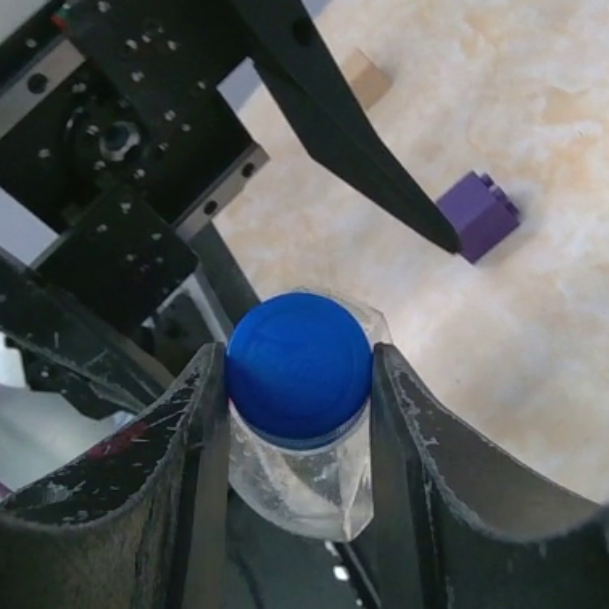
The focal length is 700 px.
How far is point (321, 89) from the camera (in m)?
0.208
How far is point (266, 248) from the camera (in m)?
0.571
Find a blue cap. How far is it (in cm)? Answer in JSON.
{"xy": [297, 381], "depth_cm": 13.2}
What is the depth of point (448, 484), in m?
0.078
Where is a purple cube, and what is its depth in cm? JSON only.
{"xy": [477, 208], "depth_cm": 40.3}
